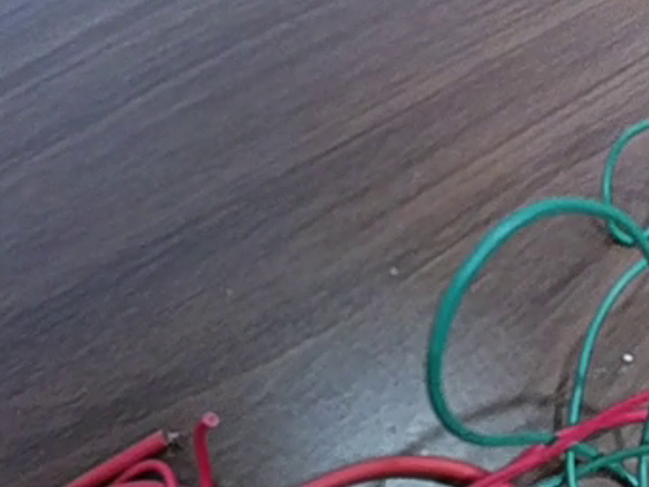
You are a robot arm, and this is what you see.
Depth check: which is nearer the camera, pixel (457, 100) or pixel (483, 365)? pixel (483, 365)
Depth check: which is nearer the camera, pixel (126, 21) or pixel (478, 369)? pixel (478, 369)
Depth check: which is nearer the camera, pixel (567, 474) or pixel (493, 20)? pixel (567, 474)
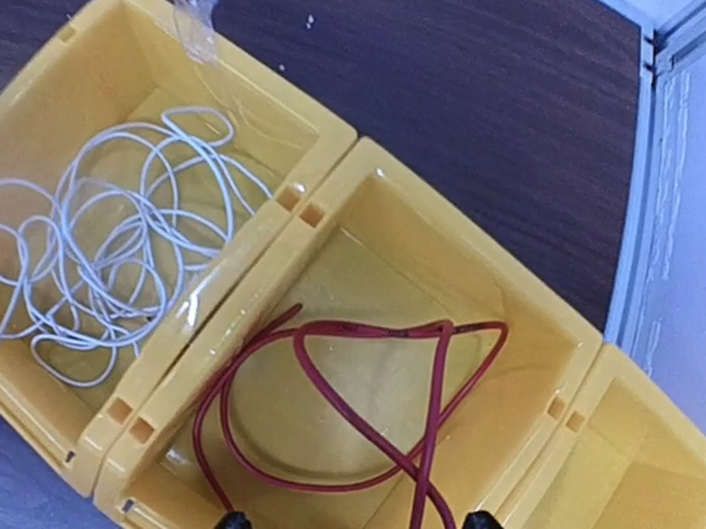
Depth check: which is nearer the camera, pixel (294, 22) or pixel (350, 186)? pixel (350, 186)
Depth check: which is nearer the camera, pixel (465, 442) or pixel (410, 133)? pixel (465, 442)
Depth check: which is nearer the camera, pixel (574, 131) or pixel (512, 288)? pixel (512, 288)
